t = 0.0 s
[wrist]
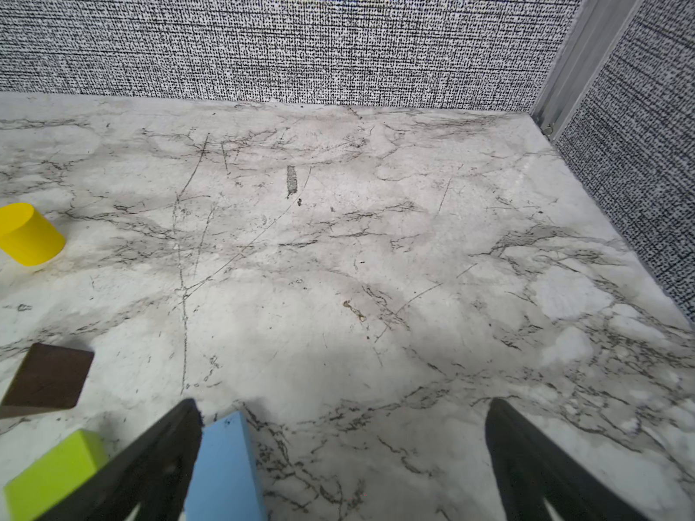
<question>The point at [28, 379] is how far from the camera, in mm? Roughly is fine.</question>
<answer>149 mm</answer>
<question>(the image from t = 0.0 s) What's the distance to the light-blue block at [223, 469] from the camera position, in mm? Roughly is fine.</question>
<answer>133 mm</answer>
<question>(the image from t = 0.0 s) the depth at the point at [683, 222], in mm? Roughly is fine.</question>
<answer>268 mm</answer>
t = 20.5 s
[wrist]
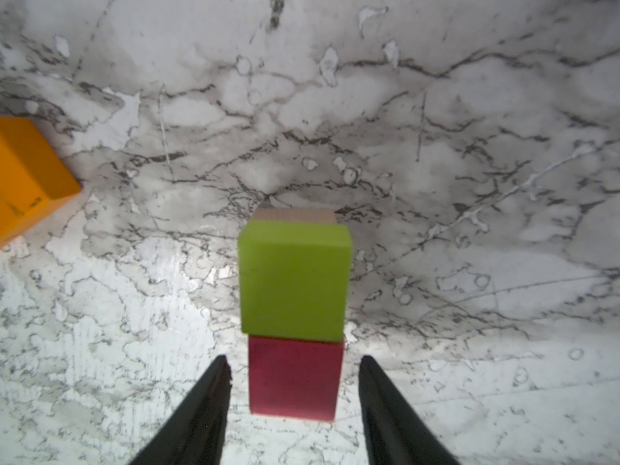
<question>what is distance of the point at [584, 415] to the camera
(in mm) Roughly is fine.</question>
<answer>126 mm</answer>
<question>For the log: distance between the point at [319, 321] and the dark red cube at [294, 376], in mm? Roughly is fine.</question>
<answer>21 mm</answer>
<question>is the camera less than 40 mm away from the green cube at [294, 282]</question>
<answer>nope</answer>
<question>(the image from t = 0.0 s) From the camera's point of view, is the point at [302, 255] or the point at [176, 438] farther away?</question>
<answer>the point at [302, 255]</answer>
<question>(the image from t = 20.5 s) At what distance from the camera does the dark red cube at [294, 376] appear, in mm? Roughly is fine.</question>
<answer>83 mm</answer>
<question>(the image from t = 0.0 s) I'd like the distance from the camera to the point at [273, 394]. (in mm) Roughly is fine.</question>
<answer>165 mm</answer>
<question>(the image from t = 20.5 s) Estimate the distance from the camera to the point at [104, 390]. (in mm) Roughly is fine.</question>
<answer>129 mm</answer>
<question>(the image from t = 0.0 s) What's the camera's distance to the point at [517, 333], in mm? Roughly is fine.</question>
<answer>194 mm</answer>
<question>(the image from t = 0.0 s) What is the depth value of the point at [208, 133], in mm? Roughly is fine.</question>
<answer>316 mm</answer>
